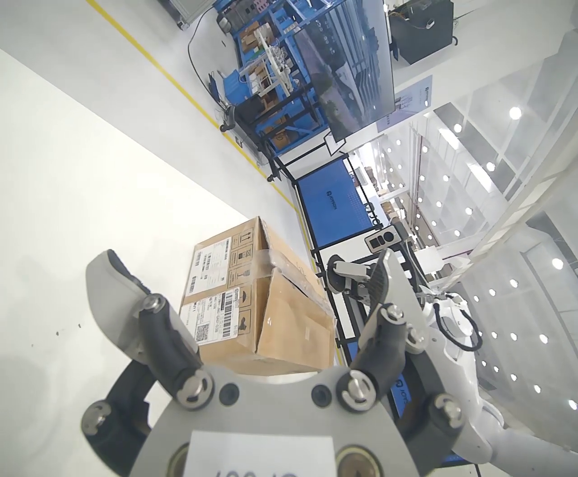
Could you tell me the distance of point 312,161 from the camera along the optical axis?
393.5 cm

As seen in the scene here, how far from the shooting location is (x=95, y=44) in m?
1.18

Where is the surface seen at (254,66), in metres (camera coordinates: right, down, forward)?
(-0.323, -2.570, 3.052)

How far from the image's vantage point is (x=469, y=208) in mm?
4387

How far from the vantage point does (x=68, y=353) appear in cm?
22.6

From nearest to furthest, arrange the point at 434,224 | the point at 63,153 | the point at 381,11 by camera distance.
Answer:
the point at 63,153 → the point at 381,11 → the point at 434,224

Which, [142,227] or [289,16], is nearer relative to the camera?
[142,227]

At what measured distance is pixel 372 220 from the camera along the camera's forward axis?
3305 millimetres

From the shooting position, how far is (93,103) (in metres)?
1.05

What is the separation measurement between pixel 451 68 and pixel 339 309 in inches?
149.60

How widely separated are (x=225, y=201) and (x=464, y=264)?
547.4 cm

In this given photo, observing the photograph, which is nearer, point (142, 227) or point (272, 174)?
point (142, 227)

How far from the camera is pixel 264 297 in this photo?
32.4cm

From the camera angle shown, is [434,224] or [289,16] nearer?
[289,16]

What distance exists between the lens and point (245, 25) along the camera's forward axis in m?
4.58

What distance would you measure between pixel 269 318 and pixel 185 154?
1665 mm

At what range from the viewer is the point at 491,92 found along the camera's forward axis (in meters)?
3.24

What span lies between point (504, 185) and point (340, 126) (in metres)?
3.54

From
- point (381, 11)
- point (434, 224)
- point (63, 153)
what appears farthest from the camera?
point (434, 224)

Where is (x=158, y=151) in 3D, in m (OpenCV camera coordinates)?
(-0.760, -0.583, 1.366)

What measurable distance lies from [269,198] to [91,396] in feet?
8.94

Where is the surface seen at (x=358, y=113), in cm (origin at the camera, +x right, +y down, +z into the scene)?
(104.9, -164.5, 270.2)

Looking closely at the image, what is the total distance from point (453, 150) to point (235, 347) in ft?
19.21
